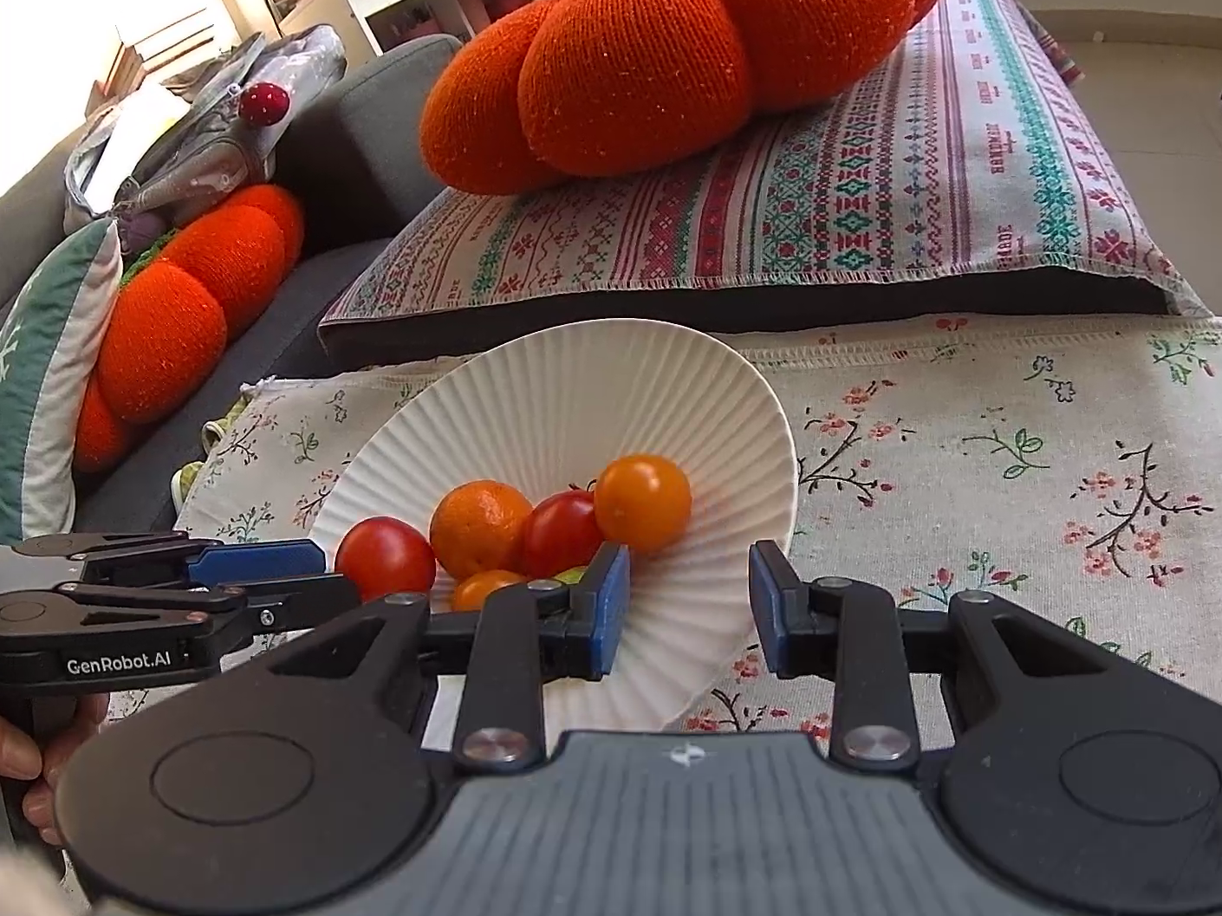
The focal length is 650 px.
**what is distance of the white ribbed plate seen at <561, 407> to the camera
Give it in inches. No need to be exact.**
11 inches

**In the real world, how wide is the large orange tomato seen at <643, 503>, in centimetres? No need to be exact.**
3 centimetres

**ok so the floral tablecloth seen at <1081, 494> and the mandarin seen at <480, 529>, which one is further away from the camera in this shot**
the mandarin

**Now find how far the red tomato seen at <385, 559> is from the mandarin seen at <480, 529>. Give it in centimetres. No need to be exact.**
4 centimetres

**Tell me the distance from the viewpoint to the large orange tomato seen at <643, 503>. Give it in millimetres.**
206 millimetres

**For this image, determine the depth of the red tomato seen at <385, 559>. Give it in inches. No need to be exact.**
8 inches

